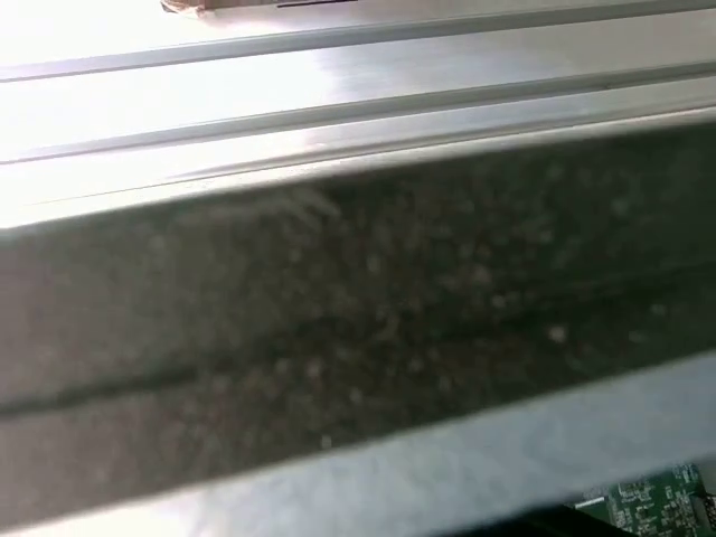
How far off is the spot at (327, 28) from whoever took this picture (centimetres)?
21.2 centimetres
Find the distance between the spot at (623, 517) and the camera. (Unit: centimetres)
17.2 centimetres
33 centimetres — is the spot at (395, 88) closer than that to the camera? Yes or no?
Yes
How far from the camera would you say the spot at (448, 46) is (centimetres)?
21.9 centimetres
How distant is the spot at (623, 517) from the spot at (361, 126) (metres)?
0.198 metres
